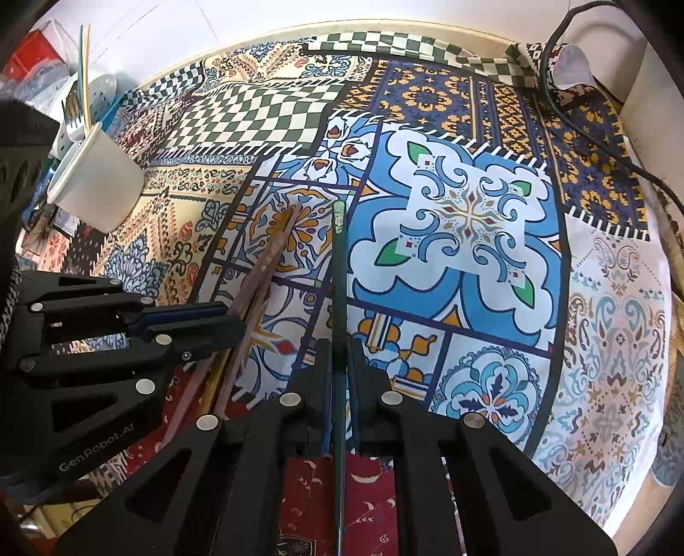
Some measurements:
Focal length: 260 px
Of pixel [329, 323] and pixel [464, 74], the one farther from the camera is pixel [464, 74].
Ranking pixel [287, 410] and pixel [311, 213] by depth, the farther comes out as pixel [311, 213].
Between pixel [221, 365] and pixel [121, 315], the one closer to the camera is pixel [121, 315].
